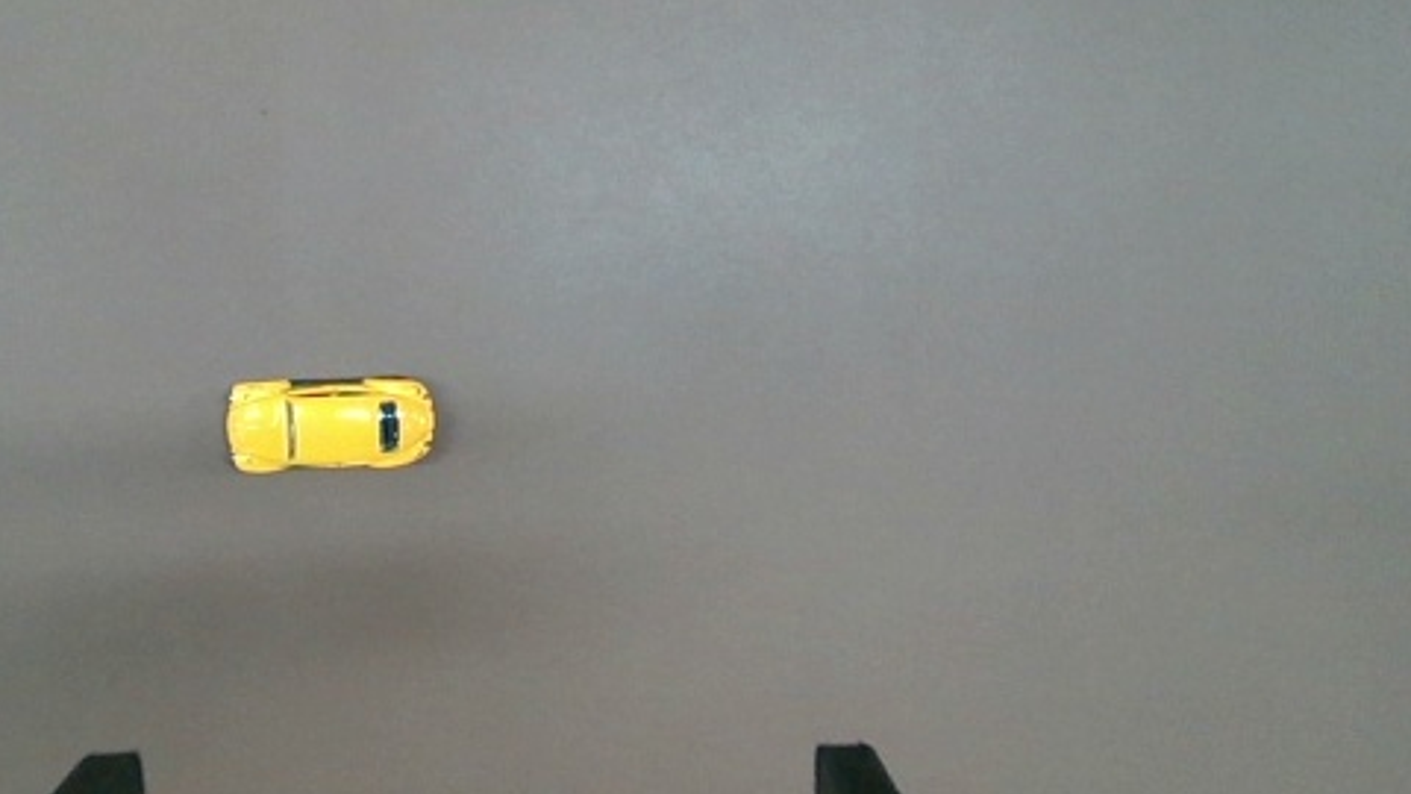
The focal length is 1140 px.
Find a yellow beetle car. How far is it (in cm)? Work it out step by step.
Position in the image: (354, 421)
Edges: (227, 427), (433, 421)
Apparent span = sqrt((433 - 227)**2 + (427 - 421)**2) = 206 px
Real span ~ 10.3 cm
Depth = focal length * real span / apparent span = 1140 * 10.3 / 206 = 57.0 cm
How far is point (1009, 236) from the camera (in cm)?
60.0
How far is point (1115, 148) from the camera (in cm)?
59.6
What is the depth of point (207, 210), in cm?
59.7
